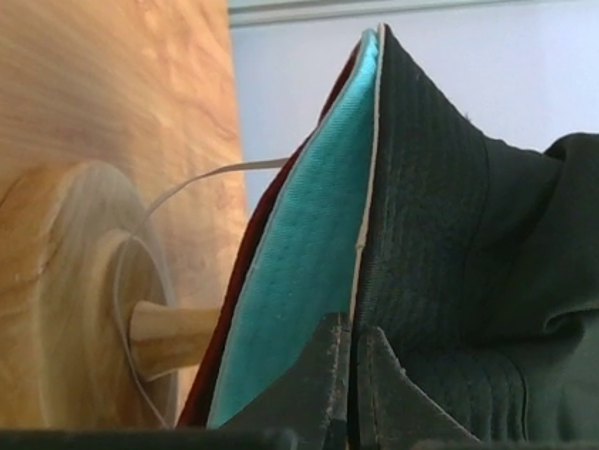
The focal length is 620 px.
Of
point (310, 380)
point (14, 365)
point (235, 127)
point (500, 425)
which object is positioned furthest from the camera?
point (235, 127)

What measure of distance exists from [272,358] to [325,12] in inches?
30.32

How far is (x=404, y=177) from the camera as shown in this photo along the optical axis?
0.172m

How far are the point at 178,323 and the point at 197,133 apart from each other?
0.983 feet

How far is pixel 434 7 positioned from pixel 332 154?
759 millimetres

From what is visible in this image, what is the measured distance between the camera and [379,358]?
11.2 cm

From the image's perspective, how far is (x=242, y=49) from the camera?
0.876m

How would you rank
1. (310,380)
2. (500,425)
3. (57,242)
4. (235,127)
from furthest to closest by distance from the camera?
(235,127)
(57,242)
(500,425)
(310,380)

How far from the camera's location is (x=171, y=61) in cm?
48.6

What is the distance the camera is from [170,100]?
0.473m

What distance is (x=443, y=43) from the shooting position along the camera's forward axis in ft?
2.799

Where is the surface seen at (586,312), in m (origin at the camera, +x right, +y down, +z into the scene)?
(0.091, 0.028, 0.185)

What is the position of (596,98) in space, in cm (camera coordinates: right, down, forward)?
(41.7, -17.7, 83.4)

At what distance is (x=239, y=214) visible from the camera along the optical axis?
28.09 inches

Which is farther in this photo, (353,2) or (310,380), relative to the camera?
(353,2)

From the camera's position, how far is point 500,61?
846 millimetres

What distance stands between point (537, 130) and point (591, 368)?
0.723 m

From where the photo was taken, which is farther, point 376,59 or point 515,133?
point 515,133

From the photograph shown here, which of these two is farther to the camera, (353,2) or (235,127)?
(353,2)

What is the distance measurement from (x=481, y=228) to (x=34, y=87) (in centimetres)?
18.8

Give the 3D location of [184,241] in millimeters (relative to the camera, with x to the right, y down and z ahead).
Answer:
(-85, 13, 468)

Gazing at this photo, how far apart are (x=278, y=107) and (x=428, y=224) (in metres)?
0.719

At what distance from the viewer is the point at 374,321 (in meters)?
0.156
